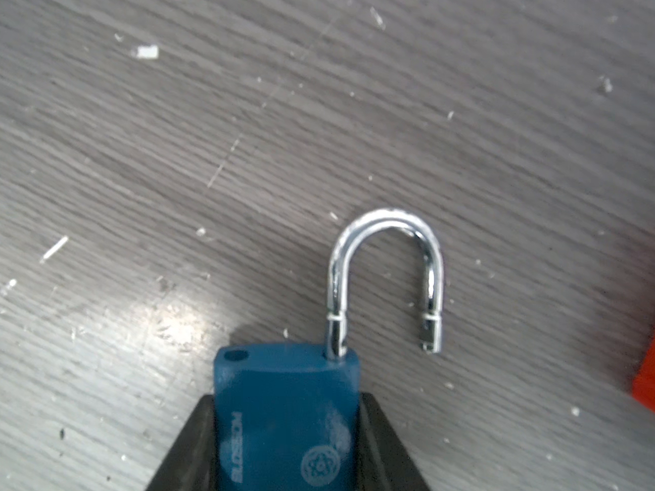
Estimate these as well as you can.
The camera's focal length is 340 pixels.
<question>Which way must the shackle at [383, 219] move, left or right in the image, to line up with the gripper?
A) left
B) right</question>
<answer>A) left</answer>
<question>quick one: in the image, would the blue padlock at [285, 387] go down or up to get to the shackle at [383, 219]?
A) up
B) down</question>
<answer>A) up</answer>
